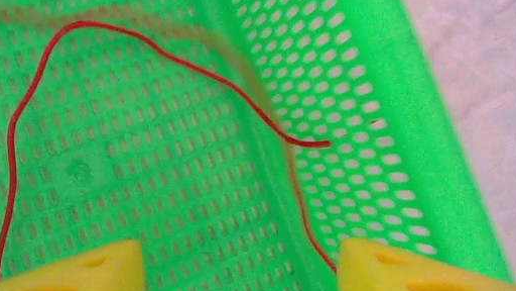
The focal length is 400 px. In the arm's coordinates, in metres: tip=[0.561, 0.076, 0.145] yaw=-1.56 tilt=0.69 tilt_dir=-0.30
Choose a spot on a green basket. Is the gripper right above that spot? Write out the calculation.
Green basket: pixel (141, 150)
Where the gripper would land: (184, 222)
Error right in the picture ≈ -0.024 m
Error up in the picture ≈ 0.036 m
Picture right, in the arm's axes = (cos(yaw), sin(yaw)) = (cos(-1.56), sin(-1.56)) = (0.011, -1.000)
Picture up, in the arm's axes = (-sin(yaw), cos(yaw)) = (1.000, 0.011)
Move = error right × picture right + error up × picture up = -0.024 × (0.011, -1.000) + 0.036 × (1.000, 0.011) = (0.036, 0.024) m
Goal = tip + move = (0.561, 0.076) + (0.036, 0.024) = (0.597, 0.100) m
Length of the move = √(0.036² + 0.024²) = 0.043 m
Lined up (within 0.02 m)? 0.043 ≥ 0.02, so no
